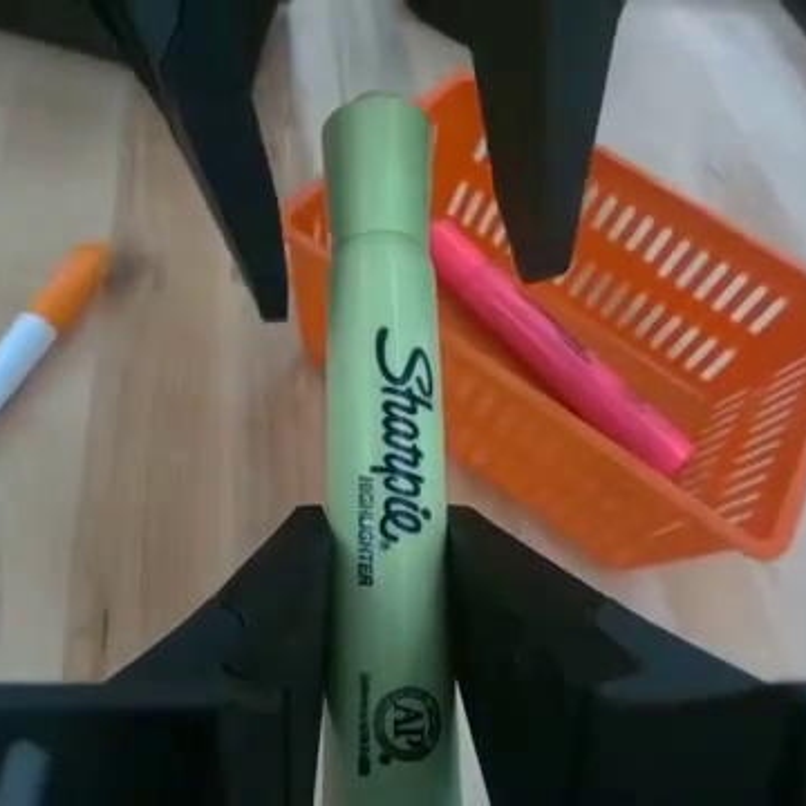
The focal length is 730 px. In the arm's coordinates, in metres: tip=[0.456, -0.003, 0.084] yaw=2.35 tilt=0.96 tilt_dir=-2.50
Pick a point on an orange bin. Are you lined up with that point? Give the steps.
Orange bin: pixel (724, 332)
Spot straight below the gripper: (385, 529)
Gap right in the picture ≈ 0.144 m
Gap up in the picture ≈ 0.115 m
Picture right, in the arm's axes = (cos(yaw), sin(yaw)) = (cos(2.35), sin(2.35)) = (-0.703, 0.711)
Picture up, in the arm's axes = (-sin(yaw), cos(yaw)) = (-0.711, -0.703)
Move = gap right × picture right + gap up × picture up = 0.144 × (-0.703, 0.711) + 0.115 × (-0.711, -0.703) = (-0.183, 0.022) m
Goal = tip + move = (0.456, -0.003) + (-0.183, 0.022) = (0.273, 0.019) m
Length of the move = √((-0.183)² + 0.022²) = 0.184 m
Lined up (within 0.02 m)? 0.184 ≥ 0.02, so no
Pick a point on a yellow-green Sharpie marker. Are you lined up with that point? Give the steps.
Yellow-green Sharpie marker: pixel (390, 672)
Spot straight below the gripper: (385, 529)
Gap right in the picture ≈ -0.003 m
Gap up in the picture ≈ -0.023 m
Picture right, in the arm's axes = (cos(yaw), sin(yaw)) = (cos(2.35), sin(2.35)) = (-0.703, 0.711)
Picture up, in the arm's axes = (-sin(yaw), cos(yaw)) = (-0.711, -0.703)
Move = gap right × picture right + gap up × picture up = -0.003 × (-0.703, 0.711) + (-0.023) × (-0.711, -0.703) = (0.018, 0.014) m
Goal = tip + move = (0.456, -0.003) + (0.018, 0.014) = (0.474, 0.011) m
Length of the move = √(0.018² + 0.014²) = 0.023 m
Lined up (within 0.02 m)? 0.023 ≥ 0.02, so no
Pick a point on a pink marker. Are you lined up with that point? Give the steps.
Pink marker: pixel (578, 379)
Spot straight below the gripper: (385, 529)
Gap right in the picture ≈ 0.093 m
Gap up in the picture ≈ 0.097 m
Picture right, in the arm's axes = (cos(yaw), sin(yaw)) = (cos(2.35), sin(2.35)) = (-0.703, 0.711)
Picture up, in the arm's axes = (-sin(yaw), cos(yaw)) = (-0.711, -0.703)
Move = gap right × picture right + gap up × picture up = 0.093 × (-0.703, 0.711) + 0.097 × (-0.711, -0.703) = (-0.134, -0.002) m
Goal = tip + move = (0.456, -0.003) + (-0.134, -0.002) = (0.322, -0.005) m
Length of the move = √((-0.134)² + (-0.002)²) = 0.134 m
Lined up (within 0.02 m)? 0.134 ≥ 0.02, so no
